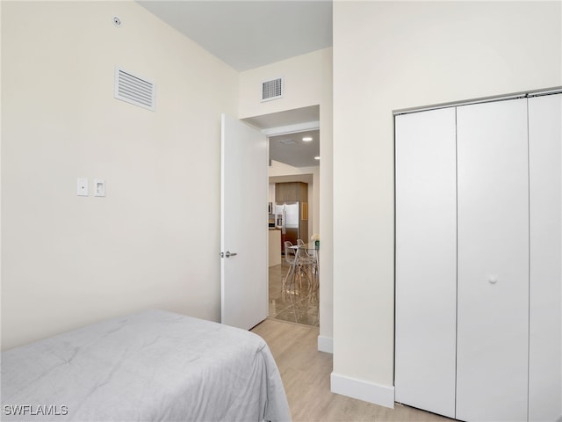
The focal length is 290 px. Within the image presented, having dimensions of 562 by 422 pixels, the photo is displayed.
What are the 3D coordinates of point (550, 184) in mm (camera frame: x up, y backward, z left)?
(146, -1594, -1465)

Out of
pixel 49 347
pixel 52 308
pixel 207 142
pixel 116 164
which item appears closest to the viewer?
pixel 49 347

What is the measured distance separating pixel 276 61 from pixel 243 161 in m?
1.08

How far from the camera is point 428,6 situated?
1.82 metres

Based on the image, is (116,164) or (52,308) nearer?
(52,308)

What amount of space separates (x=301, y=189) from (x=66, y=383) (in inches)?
341

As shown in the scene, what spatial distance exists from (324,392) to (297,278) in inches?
149

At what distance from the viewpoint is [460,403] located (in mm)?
1775

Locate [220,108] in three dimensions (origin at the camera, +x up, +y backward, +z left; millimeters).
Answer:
(1053, -3014, 619)

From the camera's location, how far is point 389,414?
6.06 feet

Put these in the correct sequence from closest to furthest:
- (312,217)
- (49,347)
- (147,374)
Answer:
(147,374) → (49,347) → (312,217)

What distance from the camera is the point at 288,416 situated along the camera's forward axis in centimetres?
150

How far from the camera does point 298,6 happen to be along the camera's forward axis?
2.24 metres

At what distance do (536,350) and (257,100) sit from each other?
301 cm

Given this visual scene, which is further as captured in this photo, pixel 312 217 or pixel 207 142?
pixel 312 217

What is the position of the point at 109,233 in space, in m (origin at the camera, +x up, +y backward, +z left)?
(-0.15, -2.00, 1.17)

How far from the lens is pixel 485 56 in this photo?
1688 mm

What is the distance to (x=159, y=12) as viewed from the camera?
7.55 ft

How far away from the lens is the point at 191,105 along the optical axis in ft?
8.78

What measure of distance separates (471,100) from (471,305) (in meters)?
1.22

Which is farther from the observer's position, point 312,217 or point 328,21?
point 312,217

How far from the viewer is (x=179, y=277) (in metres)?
2.54

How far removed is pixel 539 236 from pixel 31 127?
287cm
